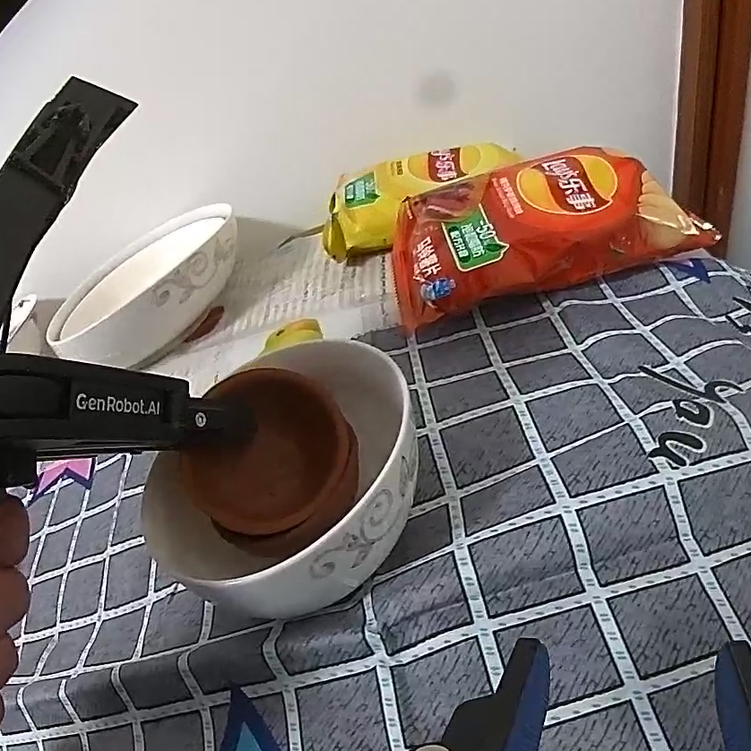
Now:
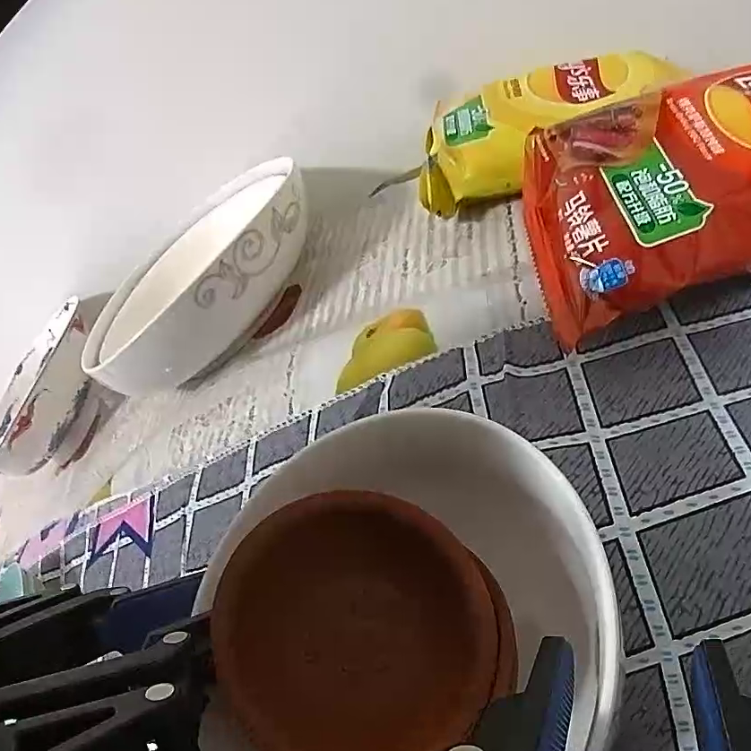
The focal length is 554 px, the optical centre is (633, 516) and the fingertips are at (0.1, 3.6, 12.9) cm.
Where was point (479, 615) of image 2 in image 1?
[340, 437]
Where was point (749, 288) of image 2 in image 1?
[536, 303]
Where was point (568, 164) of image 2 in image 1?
[423, 220]
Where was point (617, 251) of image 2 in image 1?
[445, 273]
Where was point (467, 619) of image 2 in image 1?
[333, 440]
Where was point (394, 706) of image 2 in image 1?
[281, 497]
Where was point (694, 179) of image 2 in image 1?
[500, 229]
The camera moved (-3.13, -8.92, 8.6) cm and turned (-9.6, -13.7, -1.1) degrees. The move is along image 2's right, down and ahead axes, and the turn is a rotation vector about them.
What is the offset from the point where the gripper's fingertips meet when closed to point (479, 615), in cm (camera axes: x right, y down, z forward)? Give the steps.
In image 1: (340, 437)
Lens distortion: significant, but it mostly cancels in the depth
With the camera's turn undone = (340, 437) rotated by (9.6, 13.7, 1.1) degrees = (488, 346)
Shift in y = 346 − 615 = -269 px
Pixels from centre = 346 − 516 = -170 px
Depth = (focal length × move down − pixels from centre × move ahead) ÷ shift = (554 × (-8.92) − (-170) × 8.6) ÷ (-269) = (-4941.68 − (-1462)) ÷ (-269) = -3479.68 ÷ (-269) = 12.9 cm
Right of the camera = (x − centre x) × depth ÷ focal length = (479 − 633) × 12.9 ÷ 554 = -3.6 cm
Down from the camera = (y − centre y) × depth ÷ focal length = (615 − 516) × 12.9 ÷ 554 = 2.3 cm
Offset = (right, down, depth) − fingertips = (-3.6, 2.3, 12.9) − (0.1, 3.6, 12.9) = (-3.7, -1.3, 0.0) cm
Between the fingers? maybe
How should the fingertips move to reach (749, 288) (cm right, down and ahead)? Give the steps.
In image 1: (536, 303)
Lens distortion: significant, but it mostly cancels in the depth
With the camera's turn undone = (536, 303) rotated by (9.6, 13.7, 1.1) degrees = (673, 191)
Shift in y = 191 − 288 = -97 px
Pixels from centre = 191 − 516 = -325 px
Depth = (focal length × move down − pixels from centre × move ahead) ÷ shift = (554 × (-8.92) − (-325) × 8.6) ÷ (-97) = (-4941.68 − (-2795)) ÷ (-97) = -2146.68 ÷ (-97) = 22.1 cm
Right of the camera ≈ 5.0 cm
Down from the camera ≈ -9.8 cm
Offset = (right, down, depth) − fingertips = (5.0, -9.8, 22.1) − (0.1, 3.6, 12.9) = (4.9, -13.4, 9.2) cm
Between the fingers? no
